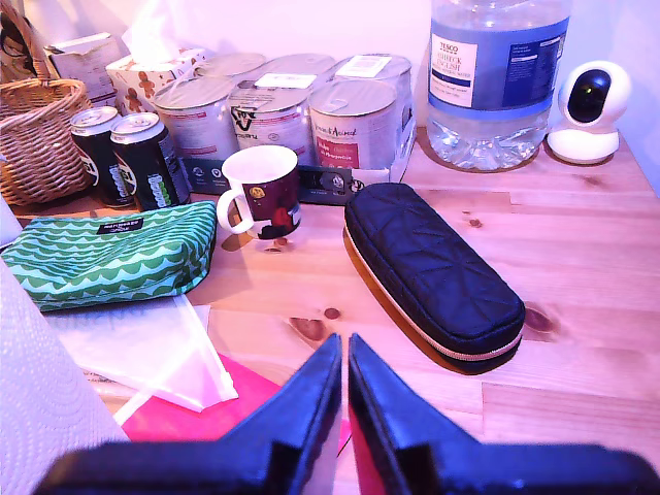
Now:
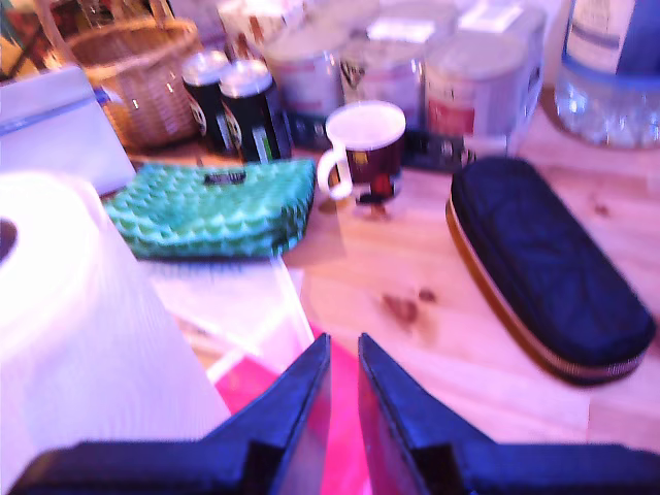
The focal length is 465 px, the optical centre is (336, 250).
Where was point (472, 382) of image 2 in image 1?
hidden
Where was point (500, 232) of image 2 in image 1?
[390, 246]
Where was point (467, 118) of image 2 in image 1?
[352, 152]
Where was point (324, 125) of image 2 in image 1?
[220, 168]
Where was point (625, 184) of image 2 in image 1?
[492, 200]
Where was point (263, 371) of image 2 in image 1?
[173, 407]
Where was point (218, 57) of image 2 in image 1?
[107, 109]
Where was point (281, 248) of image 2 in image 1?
[184, 286]
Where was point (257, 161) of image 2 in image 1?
[155, 208]
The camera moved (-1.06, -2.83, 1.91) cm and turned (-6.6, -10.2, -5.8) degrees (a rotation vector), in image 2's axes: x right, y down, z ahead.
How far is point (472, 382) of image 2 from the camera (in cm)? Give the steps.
Match in image 1: hidden, so can't triangulate
Depth by eye: about 35.0 cm
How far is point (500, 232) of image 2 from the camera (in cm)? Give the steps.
Match in image 1: (390, 246)
Lens distortion: small
With the camera's turn undone = (390, 246) rotated by (6.6, 10.2, 5.8) degrees = (480, 201)
Disparity in y = 201 - 232 = -31 px
Pixels from centre = 201 - 250 = -49 px
Depth = (focal length * move down - pixels from centre * move ahead) / disparity = (465 * (-2.83) - (-49) * 1.91) / (-31) = (-1315.95 - (-93.59)) / (-31) = -1222.36 / (-31) = 39.4 cm
